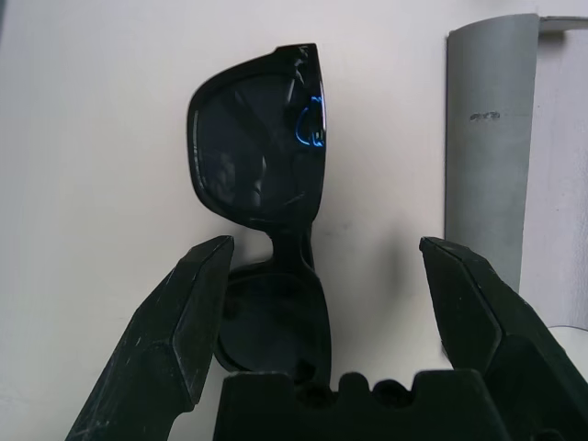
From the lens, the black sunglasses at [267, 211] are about 12.8 cm away.
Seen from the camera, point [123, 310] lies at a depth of 15.0 cm.
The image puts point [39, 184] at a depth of 13.2 cm.
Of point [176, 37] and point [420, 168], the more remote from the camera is point [420, 168].
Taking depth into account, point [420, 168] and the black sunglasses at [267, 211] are 7.5 cm apart.
